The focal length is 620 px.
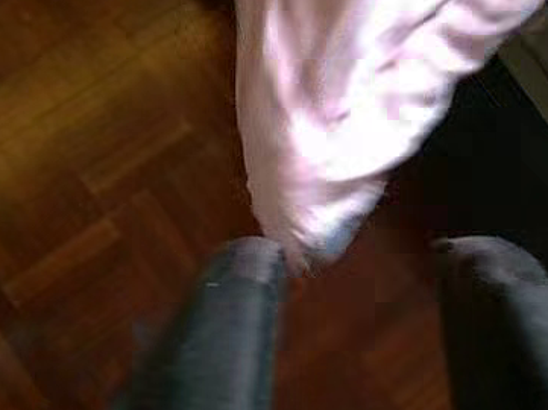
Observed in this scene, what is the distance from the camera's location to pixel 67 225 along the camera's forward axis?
0.70 meters

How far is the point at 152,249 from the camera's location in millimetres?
702

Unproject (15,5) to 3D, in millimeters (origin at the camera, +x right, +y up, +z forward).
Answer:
(-294, 228, 724)

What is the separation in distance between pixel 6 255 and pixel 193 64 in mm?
301

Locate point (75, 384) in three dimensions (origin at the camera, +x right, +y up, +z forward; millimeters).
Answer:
(-217, -197, 674)

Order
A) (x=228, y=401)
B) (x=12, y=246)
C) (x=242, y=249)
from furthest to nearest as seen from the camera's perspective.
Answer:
(x=12, y=246)
(x=242, y=249)
(x=228, y=401)

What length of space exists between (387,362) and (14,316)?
0.43 metres

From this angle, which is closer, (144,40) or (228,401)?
(228,401)

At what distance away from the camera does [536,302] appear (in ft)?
0.22

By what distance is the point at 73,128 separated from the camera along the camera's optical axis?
28.02 inches

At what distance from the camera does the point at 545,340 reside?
0.06 meters

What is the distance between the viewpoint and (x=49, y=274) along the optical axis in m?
0.69

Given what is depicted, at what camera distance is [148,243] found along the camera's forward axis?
0.70 meters

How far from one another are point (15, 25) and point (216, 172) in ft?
0.92

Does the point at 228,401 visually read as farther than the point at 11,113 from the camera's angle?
No

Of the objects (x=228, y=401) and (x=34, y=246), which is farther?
(x=34, y=246)

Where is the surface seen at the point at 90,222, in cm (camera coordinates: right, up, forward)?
(-20.6, -2.0, 69.9)

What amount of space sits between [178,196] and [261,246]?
0.63 meters

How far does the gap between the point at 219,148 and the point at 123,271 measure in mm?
178

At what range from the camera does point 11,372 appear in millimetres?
668

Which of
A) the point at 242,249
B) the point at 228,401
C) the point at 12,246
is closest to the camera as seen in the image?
the point at 228,401

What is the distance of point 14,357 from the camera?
0.67 metres

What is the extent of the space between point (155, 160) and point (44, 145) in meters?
0.12
